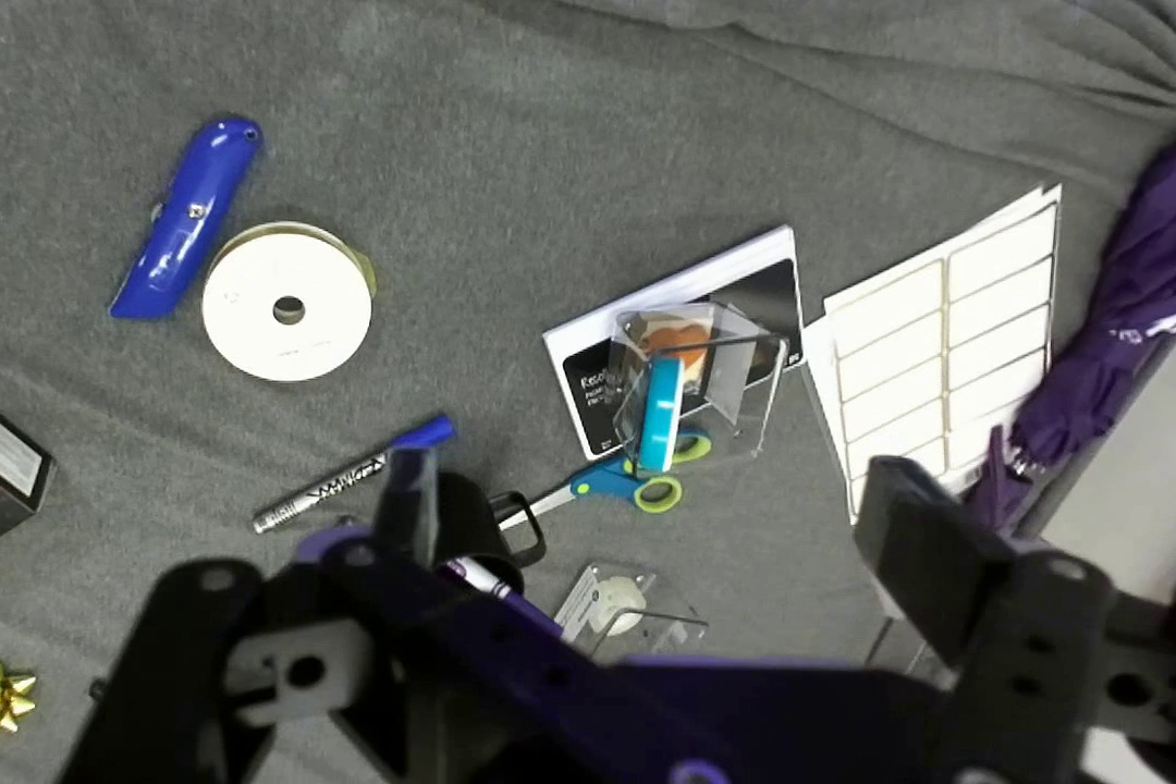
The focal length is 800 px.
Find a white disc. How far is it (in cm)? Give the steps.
Position in the image: (285, 301)
Endpoints: (203, 307), (370, 307)
Span in pixels = 370 − 203 = 167 px
Physical span ≈ 10.1 cm
Depth = focal length × physical span ÷ span in pixels = 800 × 10.1 ÷ 167 = 48.4 cm
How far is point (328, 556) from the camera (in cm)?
11.4
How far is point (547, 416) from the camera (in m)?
0.628
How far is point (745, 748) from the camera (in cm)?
8.2
